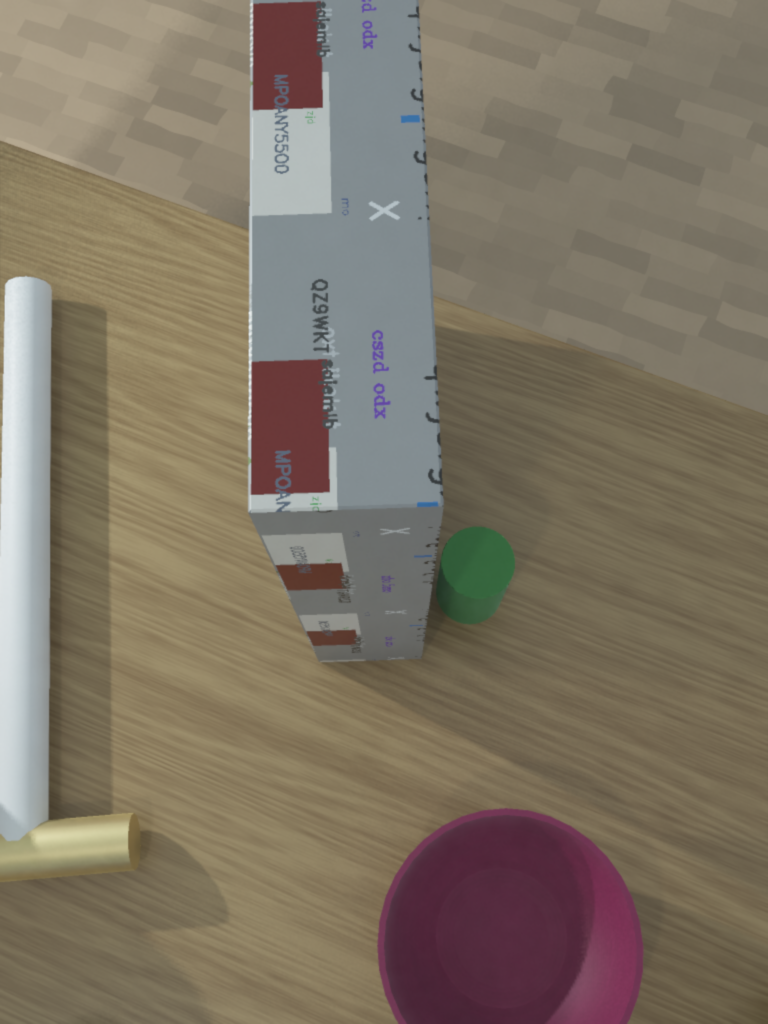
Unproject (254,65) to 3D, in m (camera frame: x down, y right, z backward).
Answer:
(-0.139, -0.040, -0.332)

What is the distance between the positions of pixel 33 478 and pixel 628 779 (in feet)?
1.13

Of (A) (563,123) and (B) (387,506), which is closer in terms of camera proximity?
(B) (387,506)

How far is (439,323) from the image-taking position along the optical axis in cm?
61.2

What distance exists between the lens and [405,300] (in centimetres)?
30.9

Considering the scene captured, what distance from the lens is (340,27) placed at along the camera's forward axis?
13.23 inches

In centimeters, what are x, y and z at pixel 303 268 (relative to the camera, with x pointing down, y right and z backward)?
(-7.1, -2.4, -31.2)

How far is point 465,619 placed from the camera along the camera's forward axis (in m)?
0.55

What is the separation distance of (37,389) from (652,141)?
3.521 ft

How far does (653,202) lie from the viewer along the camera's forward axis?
1.38m

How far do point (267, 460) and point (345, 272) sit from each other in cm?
6.2

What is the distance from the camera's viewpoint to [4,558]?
1.810 ft

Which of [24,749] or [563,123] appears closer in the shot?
[24,749]

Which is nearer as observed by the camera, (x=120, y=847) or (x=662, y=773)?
(x=120, y=847)

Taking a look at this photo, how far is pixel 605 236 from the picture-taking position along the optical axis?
4.481 feet

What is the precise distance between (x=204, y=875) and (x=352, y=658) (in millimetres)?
129

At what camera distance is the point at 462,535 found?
0.51m
